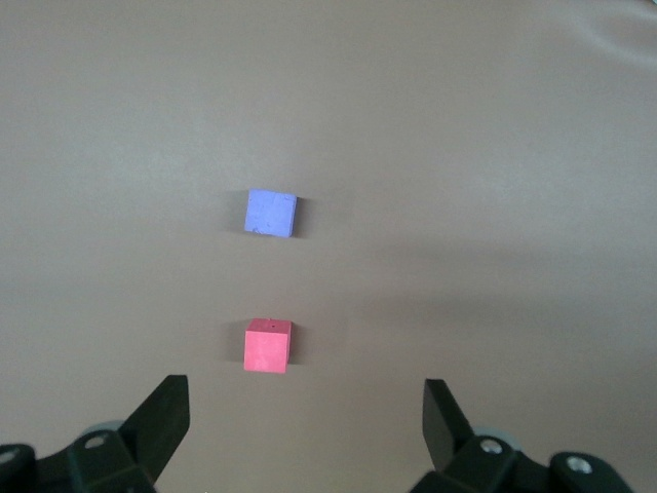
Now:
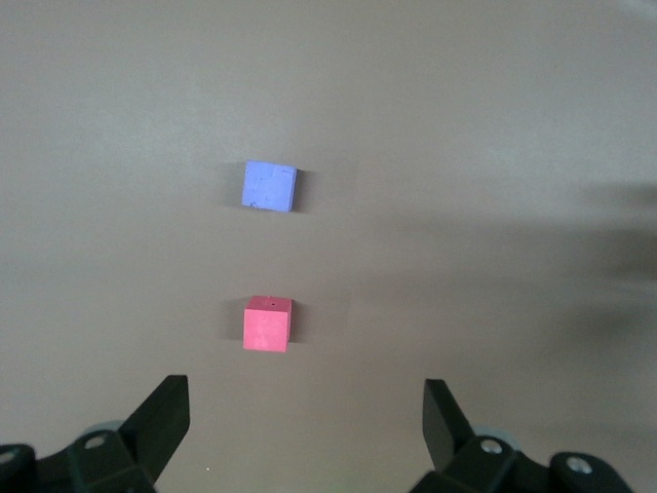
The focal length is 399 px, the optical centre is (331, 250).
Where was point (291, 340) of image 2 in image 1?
[290, 362]
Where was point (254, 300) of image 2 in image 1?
[254, 322]
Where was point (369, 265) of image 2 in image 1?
[365, 288]
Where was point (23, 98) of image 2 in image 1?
[40, 130]
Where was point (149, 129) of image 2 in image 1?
[157, 159]
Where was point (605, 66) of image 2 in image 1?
[583, 102]
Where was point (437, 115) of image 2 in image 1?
[429, 147]
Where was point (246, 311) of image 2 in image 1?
[247, 333]
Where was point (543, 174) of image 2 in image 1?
[530, 201]
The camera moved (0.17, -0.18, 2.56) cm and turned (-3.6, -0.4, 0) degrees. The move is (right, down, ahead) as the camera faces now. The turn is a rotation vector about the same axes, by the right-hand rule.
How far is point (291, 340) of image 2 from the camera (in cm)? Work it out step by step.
Match in image 1: (290, 362)
Lens distortion: small
With the camera's turn undone = (290, 362) rotated by (3.6, 0.4, 0) degrees = (293, 335)
Shift in y = 335 - 340 = -5 px, too small to triangulate
Depth: about 61.2 cm
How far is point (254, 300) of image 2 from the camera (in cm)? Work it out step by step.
Match in image 1: (254, 322)
Lens distortion: small
With the camera's turn undone = (254, 322) rotated by (3.6, 0.4, 0) degrees = (258, 296)
Shift in x = 258 - 254 = 4 px, too small to triangulate
Depth: about 58.0 cm
